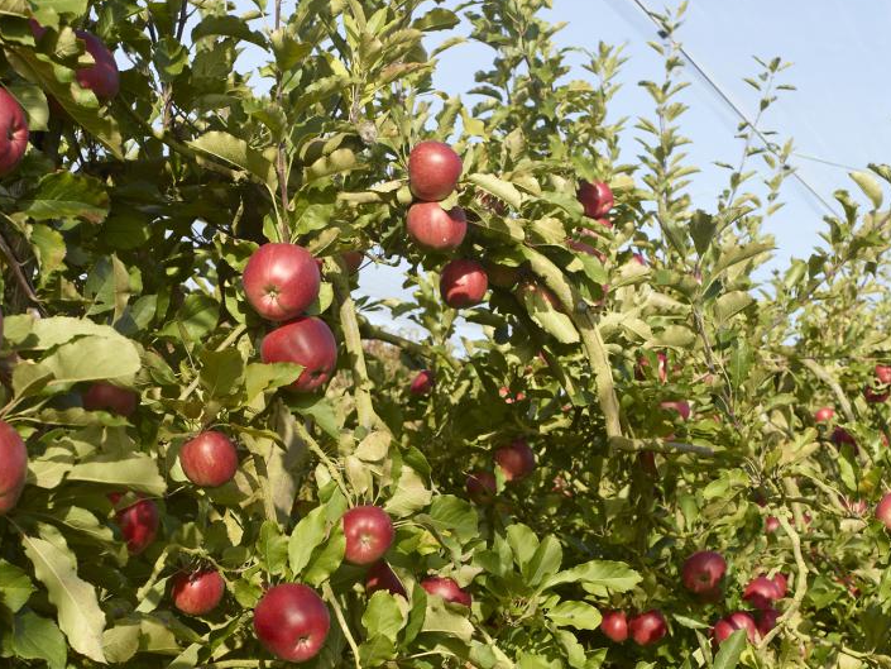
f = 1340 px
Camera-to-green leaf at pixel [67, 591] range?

885 mm

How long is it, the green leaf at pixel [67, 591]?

99 mm

